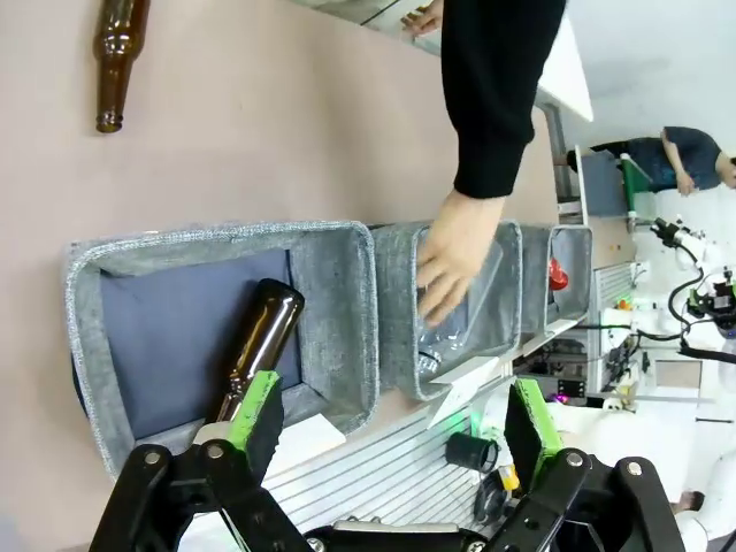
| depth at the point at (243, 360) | 0.384 meters |
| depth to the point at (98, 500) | 0.302 meters |
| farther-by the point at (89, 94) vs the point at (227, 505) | 0.238 meters |
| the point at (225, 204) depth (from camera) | 0.411 meters |
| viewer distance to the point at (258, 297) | 0.406 meters |
